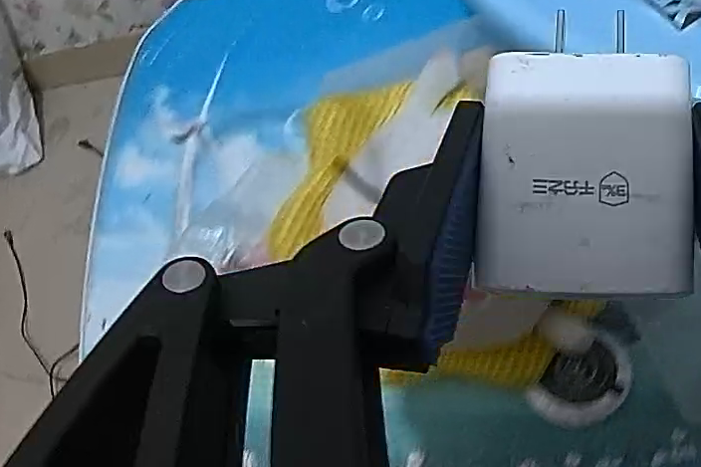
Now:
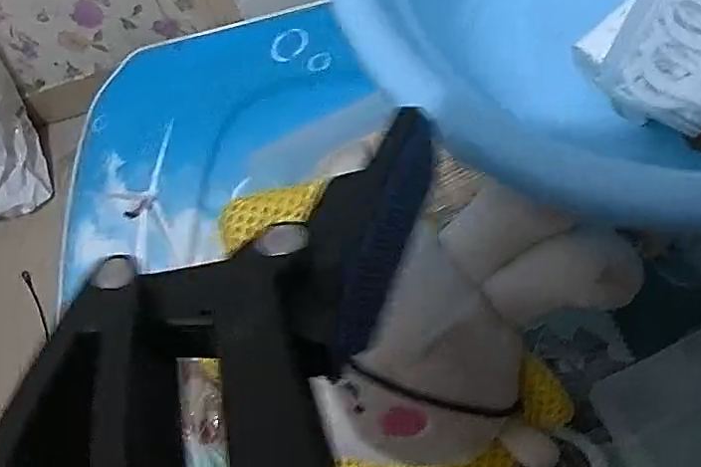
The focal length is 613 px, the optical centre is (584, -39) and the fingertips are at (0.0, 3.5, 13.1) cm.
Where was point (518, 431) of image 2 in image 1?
[556, 319]
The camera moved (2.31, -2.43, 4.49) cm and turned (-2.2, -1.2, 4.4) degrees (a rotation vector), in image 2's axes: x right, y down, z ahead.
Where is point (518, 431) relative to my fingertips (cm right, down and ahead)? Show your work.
Match in image 1: (556, 319)
Lens distortion: too large to triangulate
Estimated depth ≈ 13.9 cm
Right of the camera ≈ -1.9 cm
Down from the camera ≈ 13.7 cm
From the fingertips = (right, down, depth) − fingertips = (-1.9, 13.7, 13.9) − (0.0, 3.5, 13.1) = (-1.9, 10.2, 0.8) cm
Between the fingers? no
